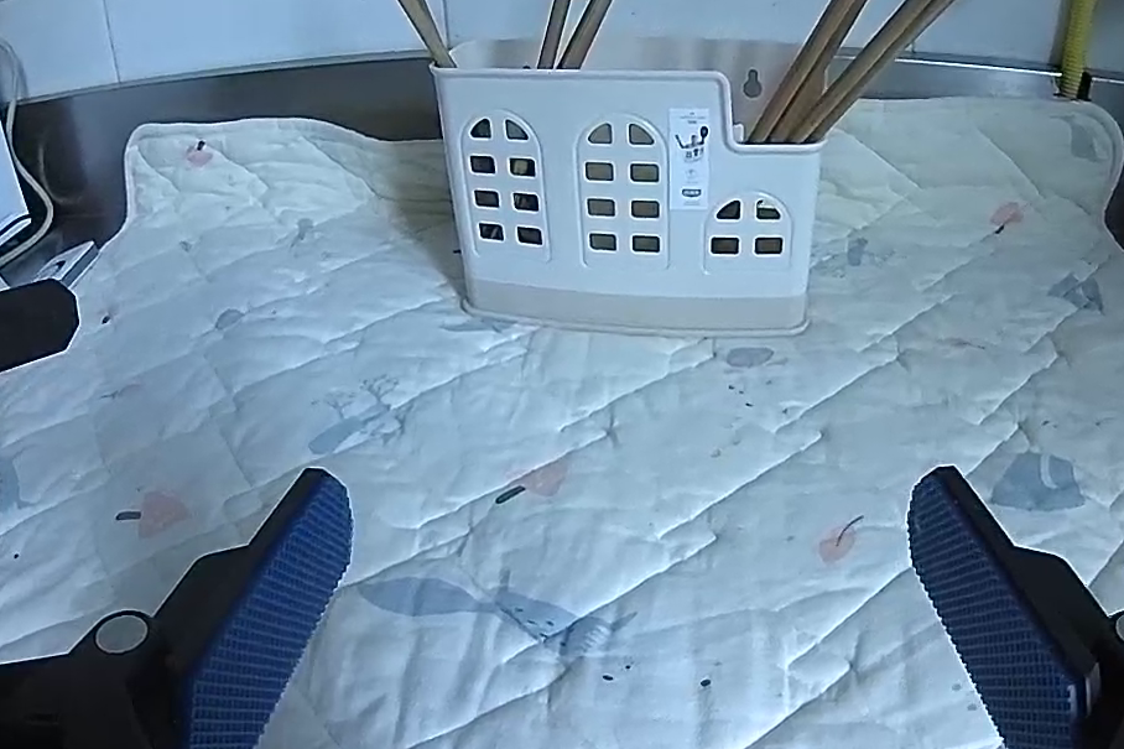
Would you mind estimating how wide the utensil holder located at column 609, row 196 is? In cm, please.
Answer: Around 18.7 centimetres across.
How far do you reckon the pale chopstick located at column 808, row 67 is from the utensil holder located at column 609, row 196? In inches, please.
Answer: Estimated: 4.5 inches.
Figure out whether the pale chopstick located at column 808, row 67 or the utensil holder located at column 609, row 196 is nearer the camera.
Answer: Should be the pale chopstick.
